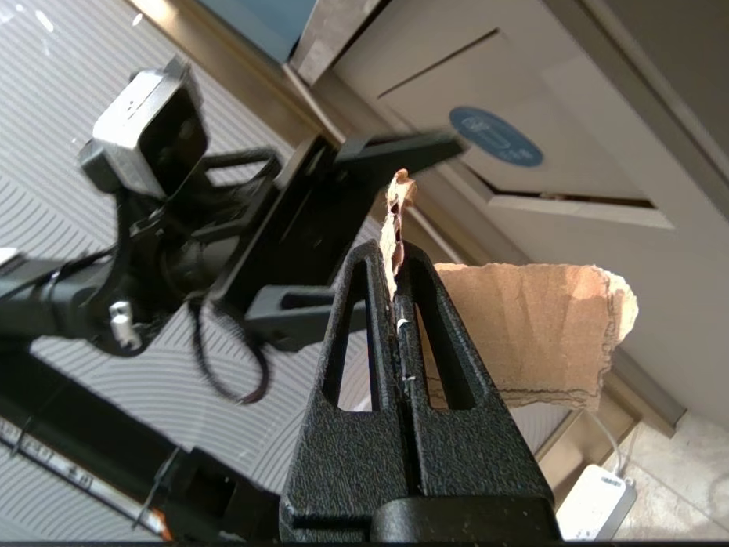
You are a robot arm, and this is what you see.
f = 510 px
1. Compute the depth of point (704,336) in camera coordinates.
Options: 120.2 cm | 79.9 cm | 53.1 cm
53.1 cm
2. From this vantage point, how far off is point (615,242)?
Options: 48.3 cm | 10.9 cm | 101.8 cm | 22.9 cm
48.3 cm
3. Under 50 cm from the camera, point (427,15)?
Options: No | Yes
Yes
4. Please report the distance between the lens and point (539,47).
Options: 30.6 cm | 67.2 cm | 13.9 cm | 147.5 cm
30.6 cm
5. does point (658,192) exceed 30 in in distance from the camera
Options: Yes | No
No
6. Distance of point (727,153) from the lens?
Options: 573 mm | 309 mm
309 mm
